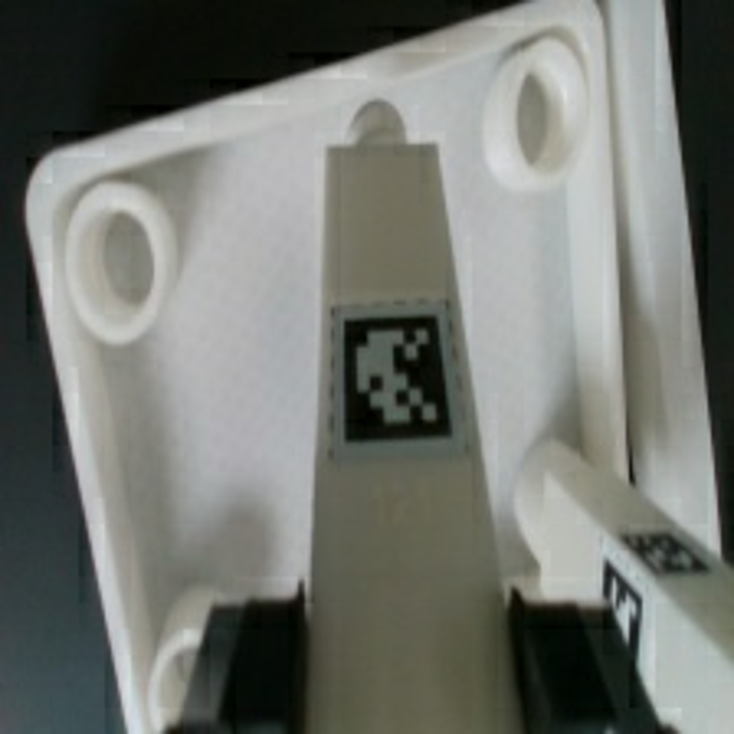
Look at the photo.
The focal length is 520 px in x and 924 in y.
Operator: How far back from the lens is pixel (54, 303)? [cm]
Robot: Around 17.9 centimetres.
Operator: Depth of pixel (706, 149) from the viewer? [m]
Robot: Around 0.245 metres.
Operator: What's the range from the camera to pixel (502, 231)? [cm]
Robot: It's 23.2 centimetres away.
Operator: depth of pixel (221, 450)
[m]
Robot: Pixel (221, 450) sits about 0.222 metres away.
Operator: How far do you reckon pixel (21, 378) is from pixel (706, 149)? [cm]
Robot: Around 30.7 centimetres.
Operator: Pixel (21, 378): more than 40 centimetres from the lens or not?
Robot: nope
